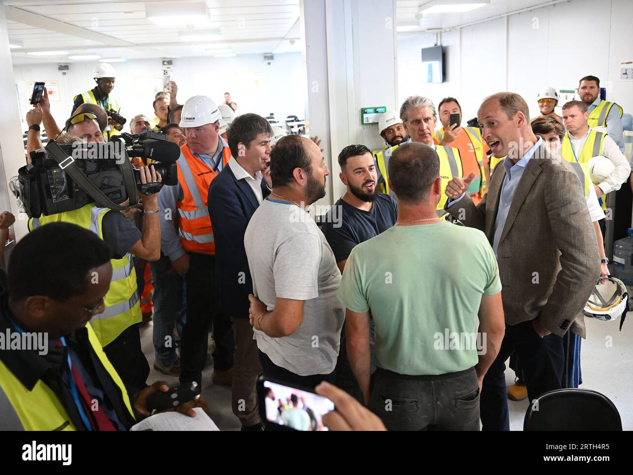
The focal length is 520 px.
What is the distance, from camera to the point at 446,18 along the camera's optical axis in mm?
8581

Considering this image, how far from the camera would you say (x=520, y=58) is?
27.7 ft

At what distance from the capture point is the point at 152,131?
7.88 feet

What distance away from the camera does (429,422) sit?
1712mm

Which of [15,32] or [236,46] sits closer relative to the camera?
[15,32]

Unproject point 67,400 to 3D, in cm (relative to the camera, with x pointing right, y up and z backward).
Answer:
(-59, -38, -121)

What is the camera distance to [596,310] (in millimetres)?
2942

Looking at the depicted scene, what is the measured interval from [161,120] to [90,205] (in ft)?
14.6

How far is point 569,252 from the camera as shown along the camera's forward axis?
2105 millimetres

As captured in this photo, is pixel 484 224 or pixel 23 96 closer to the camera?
pixel 484 224

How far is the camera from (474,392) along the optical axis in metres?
1.77

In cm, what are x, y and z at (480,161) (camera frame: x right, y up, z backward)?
(133, 61, -417)

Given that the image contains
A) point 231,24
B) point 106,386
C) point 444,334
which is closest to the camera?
point 106,386

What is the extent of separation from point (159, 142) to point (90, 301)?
123cm

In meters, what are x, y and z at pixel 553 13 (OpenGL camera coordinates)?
(3.46, 3.27, -7.54)

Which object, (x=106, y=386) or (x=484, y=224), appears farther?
(x=484, y=224)

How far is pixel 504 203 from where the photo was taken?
2415mm

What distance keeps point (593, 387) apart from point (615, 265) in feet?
7.39

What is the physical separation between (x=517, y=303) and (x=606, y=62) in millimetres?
5869

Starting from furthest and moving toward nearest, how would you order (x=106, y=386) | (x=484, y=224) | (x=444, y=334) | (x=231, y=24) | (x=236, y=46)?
(x=236, y=46), (x=231, y=24), (x=484, y=224), (x=444, y=334), (x=106, y=386)

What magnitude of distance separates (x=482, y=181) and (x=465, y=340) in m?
2.76

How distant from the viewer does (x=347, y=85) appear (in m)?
3.83

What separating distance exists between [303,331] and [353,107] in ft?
7.57
